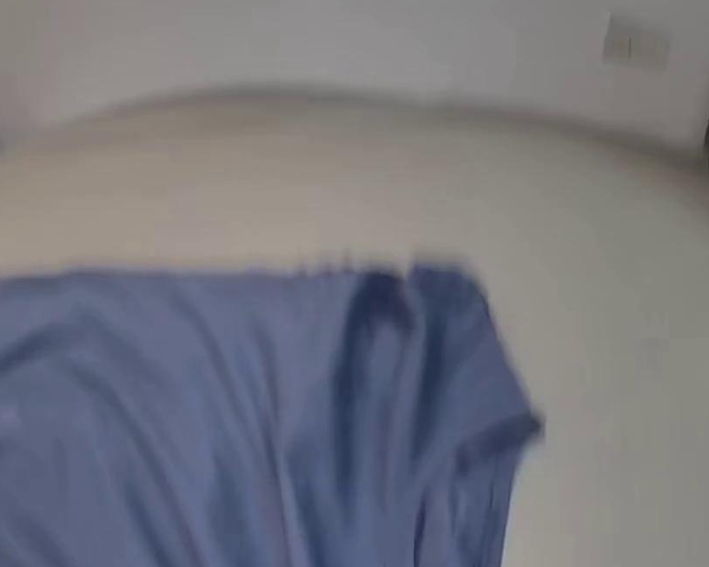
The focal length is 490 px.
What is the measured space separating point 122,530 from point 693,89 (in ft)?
4.978

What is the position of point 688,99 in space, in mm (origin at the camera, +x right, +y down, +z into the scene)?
(865, -575, 1117)

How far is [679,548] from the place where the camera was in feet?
0.814

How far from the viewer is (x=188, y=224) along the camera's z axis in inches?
25.59

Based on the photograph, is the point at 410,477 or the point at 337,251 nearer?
the point at 410,477

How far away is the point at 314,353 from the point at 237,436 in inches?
3.85

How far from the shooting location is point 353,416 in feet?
1.154

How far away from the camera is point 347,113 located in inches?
43.48

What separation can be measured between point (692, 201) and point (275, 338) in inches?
32.06

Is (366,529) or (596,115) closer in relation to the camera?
(366,529)

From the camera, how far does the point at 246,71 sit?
129.2 centimetres

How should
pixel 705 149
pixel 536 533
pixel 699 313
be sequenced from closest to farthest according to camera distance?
pixel 536 533 < pixel 699 313 < pixel 705 149

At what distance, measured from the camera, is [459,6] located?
3.716ft

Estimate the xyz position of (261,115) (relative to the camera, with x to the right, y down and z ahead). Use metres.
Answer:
(-0.220, -0.395, 1.123)

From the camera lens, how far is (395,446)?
324mm

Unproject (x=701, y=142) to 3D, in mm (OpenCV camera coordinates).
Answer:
(944, -474, 1164)

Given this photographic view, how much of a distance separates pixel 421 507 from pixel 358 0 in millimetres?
1234

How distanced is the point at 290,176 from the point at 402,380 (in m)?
0.489

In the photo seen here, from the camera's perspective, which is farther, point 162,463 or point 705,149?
point 705,149

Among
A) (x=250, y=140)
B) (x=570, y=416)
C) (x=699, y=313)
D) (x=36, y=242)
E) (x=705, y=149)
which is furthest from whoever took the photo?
(x=705, y=149)

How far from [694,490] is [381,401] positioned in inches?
10.07

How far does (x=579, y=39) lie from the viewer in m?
1.116

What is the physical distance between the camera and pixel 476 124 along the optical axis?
105.7 cm
